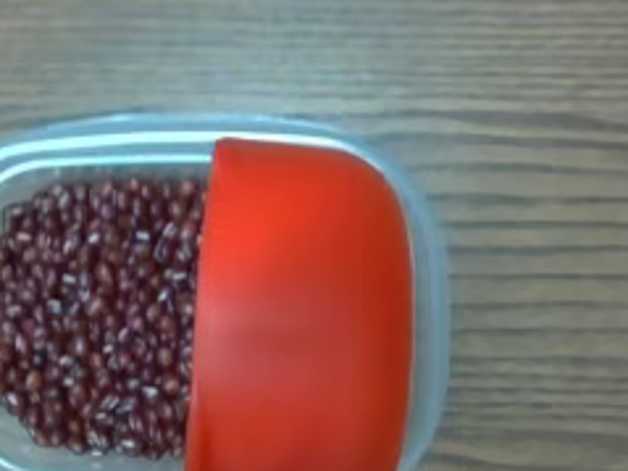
**I need the actual distance from the spot at column 122, row 296 to the spot at column 600, row 180, not the on-screen one. Give it in cm. Reply in plain English.**
Straight-line distance, the spot at column 122, row 296 to the spot at column 600, row 180: 17.9 centimeters.

**Would the spot at column 40, row 396 be more than 20 centimeters from the camera in this shot?**
Yep.

**Check: the spot at column 445, row 130 nearer than 20 centimeters to camera?**
Nope.

**Estimate the distance from the camera to the spot at column 140, row 169. Give it in cm. Use a full sentence.**
The spot at column 140, row 169 appears at a camera distance of 26.5 centimeters.

